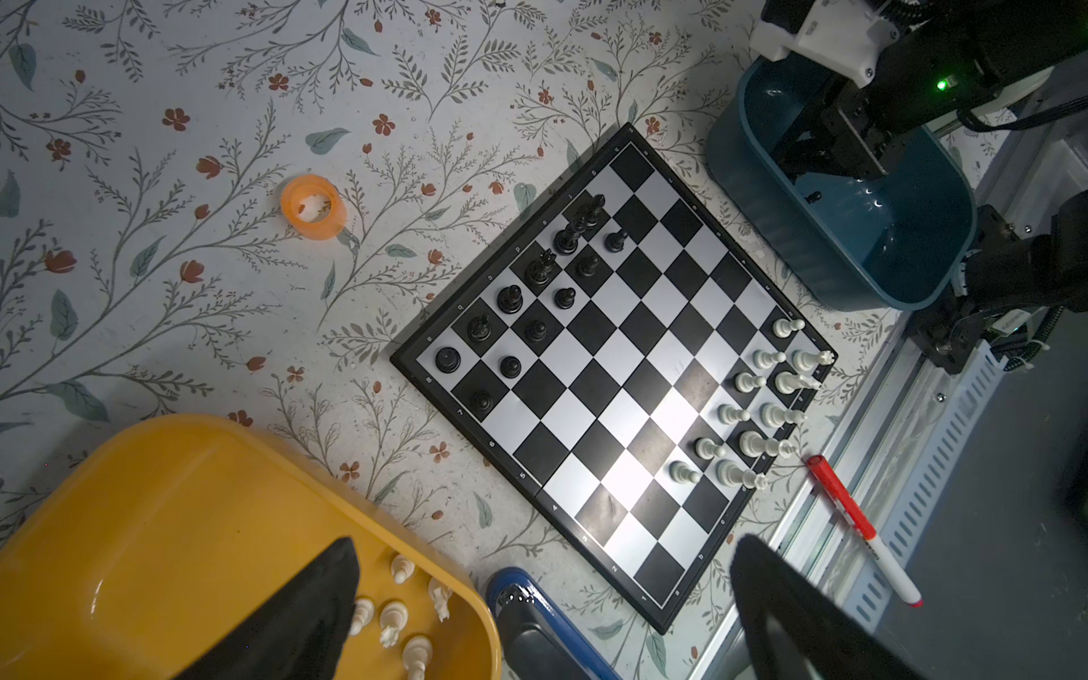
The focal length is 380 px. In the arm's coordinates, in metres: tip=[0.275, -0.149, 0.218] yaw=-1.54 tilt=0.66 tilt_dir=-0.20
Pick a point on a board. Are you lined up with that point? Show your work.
Board: at (613, 398)
Going straight down, the gripper lands at: (494, 462)
Gap right in the image ≈ 0.093 m
Gap up in the image ≈ 0.043 m
Image right, in the arm's axes = (cos(yaw), sin(yaw)) = (cos(-1.54), sin(-1.54)) = (0.031, -1.000)
Image up, in the arm's axes = (-sin(yaw), cos(yaw)) = (1.000, 0.031)
Move = gap right * image right + gap up * image up = 0.093 * (0.031, -1.000) + 0.043 * (1.000, 0.031) = (0.046, -0.092) m
New position = tip + move = (0.275, -0.149) + (0.046, -0.092) = (0.321, -0.241) m
Length of the move = sqrt(0.046^2 + (-0.092)^2) = 0.103 m
Lined up (within 0.02 m)? 0.103 >= 0.02, so no
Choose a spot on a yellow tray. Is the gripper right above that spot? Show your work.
Yellow tray: at (194, 513)
Going straight down, the gripper lands at: (494, 462)
Gap right in the image ≈ -0.192 m
Gap up in the image ≈ -0.026 m
Image right, in the arm's axes = (cos(yaw), sin(yaw)) = (cos(-1.54), sin(-1.54)) = (0.031, -1.000)
Image up, in the arm's axes = (-sin(yaw), cos(yaw)) = (1.000, 0.031)
Move = gap right * image right + gap up * image up = -0.192 * (0.031, -1.000) + (-0.026) * (1.000, 0.031) = (-0.032, 0.191) m
New position = tip + move = (0.275, -0.149) + (-0.032, 0.191) = (0.243, 0.042) m
Length of the move = sqrt((-0.032)^2 + 0.191^2) = 0.194 m
Lined up (within 0.02 m)? 0.194 >= 0.02, so no
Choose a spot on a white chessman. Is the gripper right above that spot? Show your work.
White chessman: at (806, 360)
Going straight down, the gripper lands at: (494, 462)
Gap right in the image ≈ 0.275 m
Gap up in the image ≈ 0.075 m
Image right, in the arm's axes = (cos(yaw), sin(yaw)) = (cos(-1.54), sin(-1.54)) = (0.031, -1.000)
Image up, in the arm's axes = (-sin(yaw), cos(yaw)) = (1.000, 0.031)
Move = gap right * image right + gap up * image up = 0.275 * (0.031, -1.000) + 0.075 * (1.000, 0.031) = (0.084, -0.273) m
New position = tip + move = (0.275, -0.149) + (0.084, -0.273) = (0.359, -0.422) m
Length of the move = sqrt(0.084^2 + (-0.273)^2) = 0.286 m
Lined up (within 0.02 m)? 0.286 >= 0.02, so no
